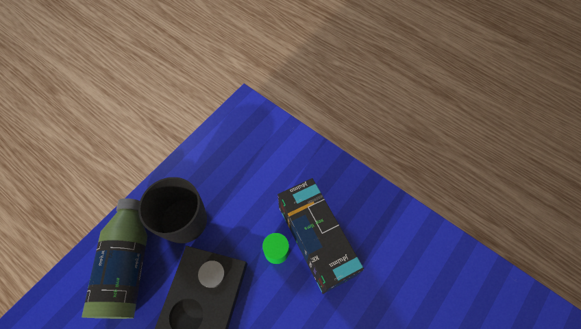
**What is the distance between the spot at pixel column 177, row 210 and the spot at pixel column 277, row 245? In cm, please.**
14.9 centimetres

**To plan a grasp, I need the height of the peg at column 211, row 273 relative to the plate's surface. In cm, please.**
0.7 centimetres

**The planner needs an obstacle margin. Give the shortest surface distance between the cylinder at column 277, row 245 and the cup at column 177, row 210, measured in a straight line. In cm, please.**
8.1 centimetres

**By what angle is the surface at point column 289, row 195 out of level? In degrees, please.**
0°

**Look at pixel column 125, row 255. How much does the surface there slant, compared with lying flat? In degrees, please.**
37°

